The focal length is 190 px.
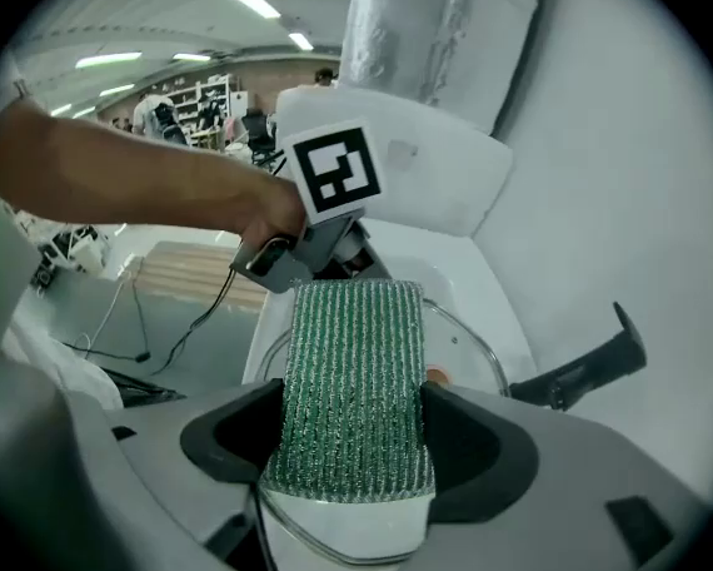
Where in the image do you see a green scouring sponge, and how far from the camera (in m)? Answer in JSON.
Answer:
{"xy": [355, 370], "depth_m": 0.085}

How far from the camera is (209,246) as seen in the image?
4.761ft

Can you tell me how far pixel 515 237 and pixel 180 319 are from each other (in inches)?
61.38

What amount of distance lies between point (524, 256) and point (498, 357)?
219 mm

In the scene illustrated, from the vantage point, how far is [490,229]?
0.404m

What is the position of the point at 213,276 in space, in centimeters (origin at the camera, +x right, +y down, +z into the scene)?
(-108.7, -7.6, 122.4)

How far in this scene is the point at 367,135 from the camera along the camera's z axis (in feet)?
0.386

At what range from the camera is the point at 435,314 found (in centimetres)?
26.2

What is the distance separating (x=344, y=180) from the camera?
0.419 ft

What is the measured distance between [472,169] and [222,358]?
1.262 meters

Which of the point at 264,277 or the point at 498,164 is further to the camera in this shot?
the point at 498,164

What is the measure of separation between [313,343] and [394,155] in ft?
1.268

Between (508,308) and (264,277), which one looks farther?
(508,308)

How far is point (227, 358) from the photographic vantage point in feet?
2.761

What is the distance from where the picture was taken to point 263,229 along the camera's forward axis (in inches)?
5.92

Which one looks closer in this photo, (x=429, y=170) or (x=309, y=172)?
(x=309, y=172)

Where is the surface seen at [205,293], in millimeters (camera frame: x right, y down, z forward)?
(-1048, 53, 1099)

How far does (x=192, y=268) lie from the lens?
1.232 metres
